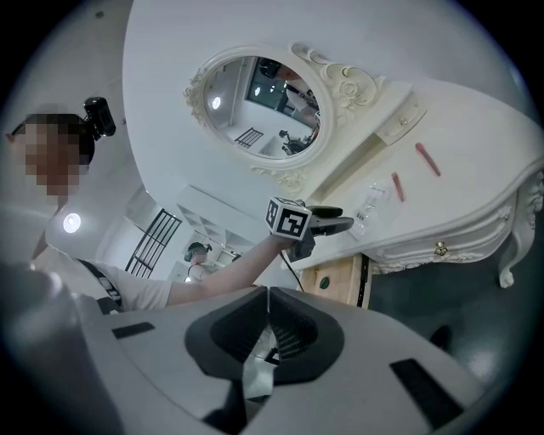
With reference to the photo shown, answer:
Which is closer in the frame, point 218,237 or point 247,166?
point 247,166

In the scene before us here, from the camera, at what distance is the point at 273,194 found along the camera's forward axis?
94.3cm

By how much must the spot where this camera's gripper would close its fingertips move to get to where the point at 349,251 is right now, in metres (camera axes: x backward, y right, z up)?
(-0.199, 0.222, -0.018)

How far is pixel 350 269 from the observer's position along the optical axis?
0.41 meters

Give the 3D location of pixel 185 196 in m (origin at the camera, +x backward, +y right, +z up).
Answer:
(-1.240, -0.907, 0.305)

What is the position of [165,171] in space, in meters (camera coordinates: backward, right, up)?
(-1.226, -1.243, 0.642)

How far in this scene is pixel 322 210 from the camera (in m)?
0.32

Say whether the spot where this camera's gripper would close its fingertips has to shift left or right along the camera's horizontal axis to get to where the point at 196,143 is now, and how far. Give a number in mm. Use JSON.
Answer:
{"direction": "left", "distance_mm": 501}

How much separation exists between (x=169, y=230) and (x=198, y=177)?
2.91 metres

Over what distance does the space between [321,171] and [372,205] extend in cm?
31.1

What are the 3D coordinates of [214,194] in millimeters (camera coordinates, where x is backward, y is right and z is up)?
(-1279, -575, 314)

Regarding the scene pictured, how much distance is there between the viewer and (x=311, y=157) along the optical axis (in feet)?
1.72

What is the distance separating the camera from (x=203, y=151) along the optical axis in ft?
2.61

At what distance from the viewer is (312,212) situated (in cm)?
32.0

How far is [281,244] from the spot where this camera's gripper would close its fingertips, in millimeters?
207

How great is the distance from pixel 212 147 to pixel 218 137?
0.18 m

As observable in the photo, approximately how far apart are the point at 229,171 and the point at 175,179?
952 millimetres

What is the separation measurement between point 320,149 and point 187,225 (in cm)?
362.0

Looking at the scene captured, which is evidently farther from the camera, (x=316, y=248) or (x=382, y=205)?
(x=316, y=248)

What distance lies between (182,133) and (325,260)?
1.15 m

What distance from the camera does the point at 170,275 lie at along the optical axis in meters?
2.67

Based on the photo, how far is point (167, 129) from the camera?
0.68 m

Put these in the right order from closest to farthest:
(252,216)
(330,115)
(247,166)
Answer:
(330,115) → (247,166) → (252,216)

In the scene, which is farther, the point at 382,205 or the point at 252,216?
the point at 252,216

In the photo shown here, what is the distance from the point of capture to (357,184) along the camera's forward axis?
0.39 metres

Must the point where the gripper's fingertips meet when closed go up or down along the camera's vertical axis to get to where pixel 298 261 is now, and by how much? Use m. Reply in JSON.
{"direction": "down", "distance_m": 0.115}

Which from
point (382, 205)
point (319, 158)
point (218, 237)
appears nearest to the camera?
point (382, 205)
